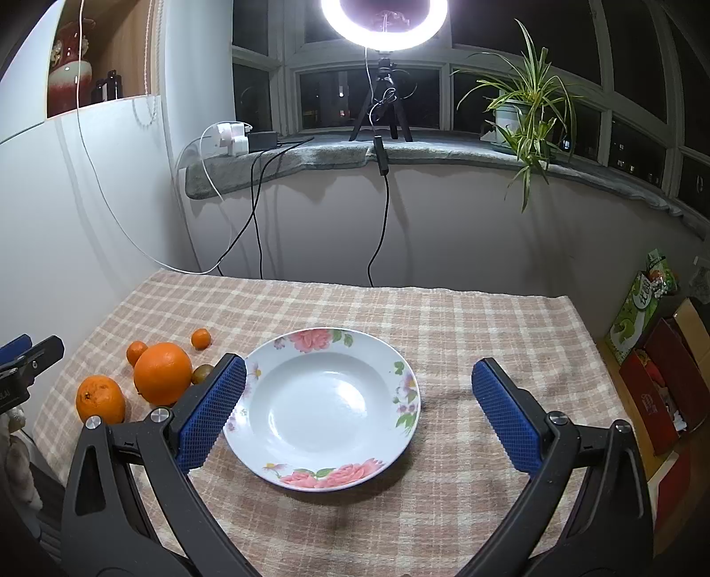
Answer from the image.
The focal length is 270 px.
What is the depth value of pixel 200,350 (centimetres)? Roughly is fine. Just the number. Answer: 31
If I drew a straight line from pixel 369,455 to pixel 200,350, how long would it be (centimetres)? Roughly is fine. Just the number. Answer: 25
Identify the one closer to the camera: pixel 546,285 or pixel 168,396. Answer: pixel 168,396
For pixel 427,318 and pixel 369,455, whose distance to the camera is larger? Answer: pixel 427,318
How far off is pixel 225,128 from whoever took this picture (centimetres)? Roughly is fine. Just the number. Answer: 45
Estimate how far from the lens pixel 165,278 is. (Unit: centimetres) Roughly is fine. Just the number. Answer: 46
